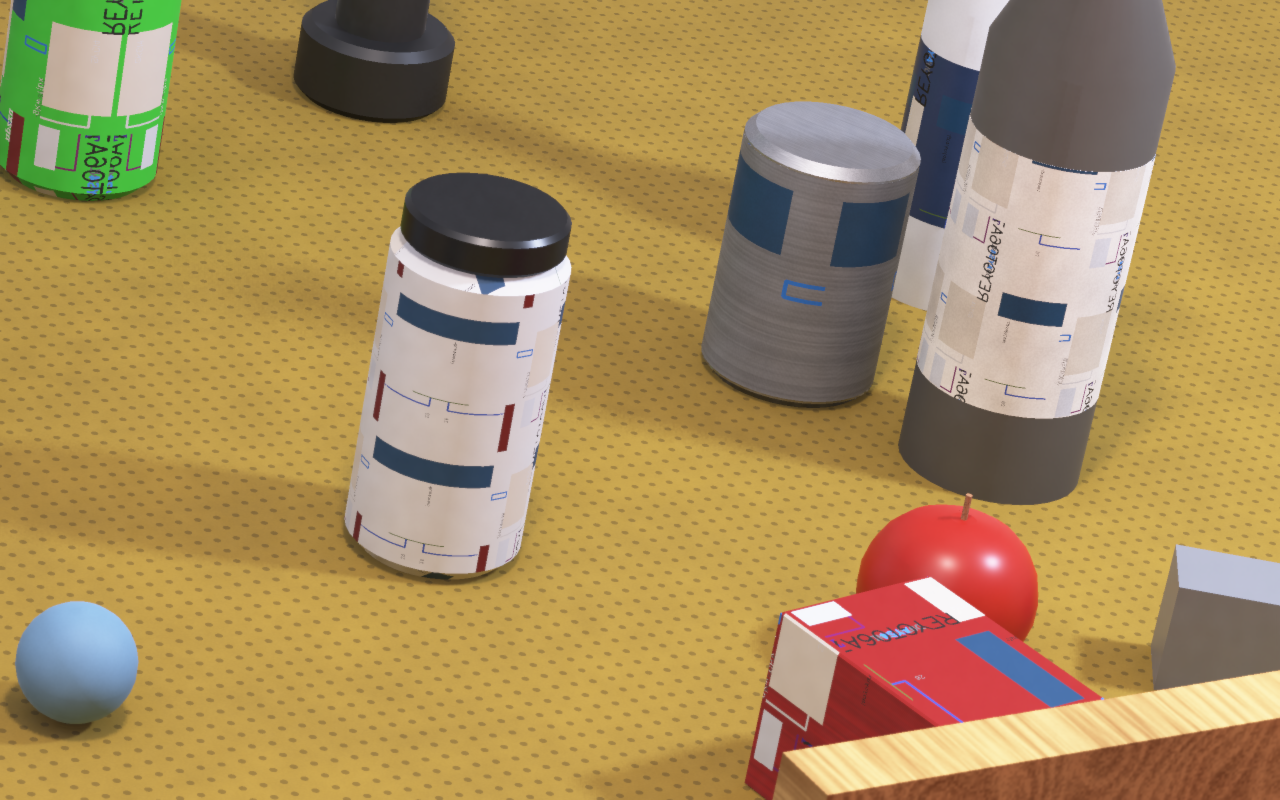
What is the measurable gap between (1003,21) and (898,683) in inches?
13.87

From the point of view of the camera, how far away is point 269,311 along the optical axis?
6.898ft

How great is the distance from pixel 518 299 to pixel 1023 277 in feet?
0.81

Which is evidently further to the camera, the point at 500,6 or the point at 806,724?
the point at 500,6

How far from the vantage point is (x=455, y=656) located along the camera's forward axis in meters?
1.87

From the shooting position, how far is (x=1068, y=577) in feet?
6.60

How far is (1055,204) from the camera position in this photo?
6.564 ft

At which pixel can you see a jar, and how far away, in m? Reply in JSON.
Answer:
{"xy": [459, 375], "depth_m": 1.875}

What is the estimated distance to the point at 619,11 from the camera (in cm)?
247.0

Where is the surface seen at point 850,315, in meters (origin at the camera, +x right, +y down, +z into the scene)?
(0.087, -0.035, 2.089)

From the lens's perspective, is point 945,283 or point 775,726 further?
point 945,283

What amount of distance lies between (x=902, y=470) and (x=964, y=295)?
8.4 centimetres

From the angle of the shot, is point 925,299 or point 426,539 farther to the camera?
point 925,299

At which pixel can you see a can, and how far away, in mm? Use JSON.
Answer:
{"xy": [810, 254], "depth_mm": 2072}

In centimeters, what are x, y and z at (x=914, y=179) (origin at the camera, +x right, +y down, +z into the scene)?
(11.3, -9.1, 208.3)

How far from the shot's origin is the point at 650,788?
180.7cm

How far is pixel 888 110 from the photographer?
7.926 feet

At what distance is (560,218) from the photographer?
1884mm

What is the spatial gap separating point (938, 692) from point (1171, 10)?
914 mm
